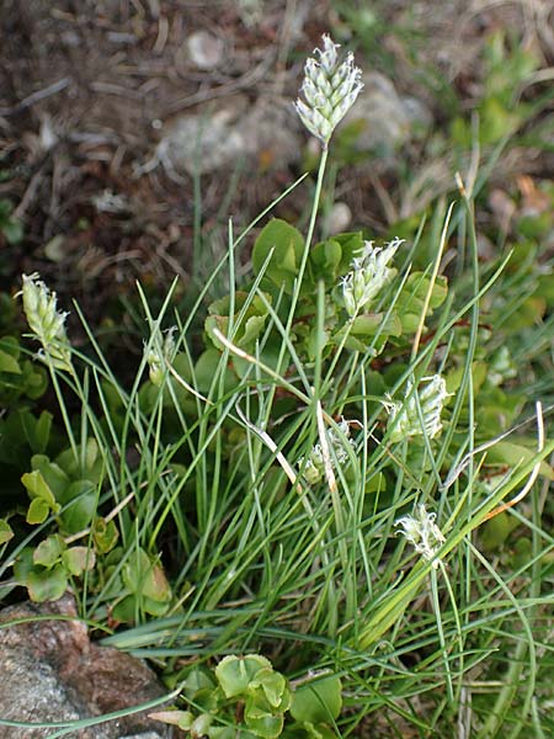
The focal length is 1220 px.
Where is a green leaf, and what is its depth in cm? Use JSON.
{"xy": [281, 253], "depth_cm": 22.9}
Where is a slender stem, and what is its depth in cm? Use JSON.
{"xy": [309, 238], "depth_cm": 20.6}
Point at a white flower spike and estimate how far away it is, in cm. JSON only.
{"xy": [328, 90], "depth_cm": 19.6}
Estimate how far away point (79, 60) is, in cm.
34.0
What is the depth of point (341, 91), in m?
0.194
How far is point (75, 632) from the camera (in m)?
0.229
